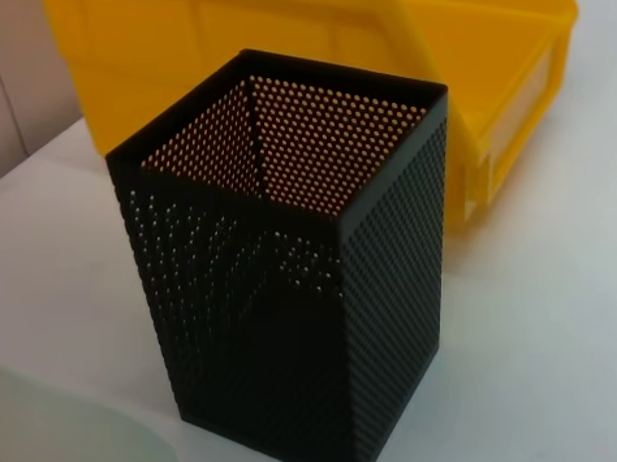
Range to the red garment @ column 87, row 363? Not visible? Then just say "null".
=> null
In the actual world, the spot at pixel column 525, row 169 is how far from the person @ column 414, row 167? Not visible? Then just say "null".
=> null
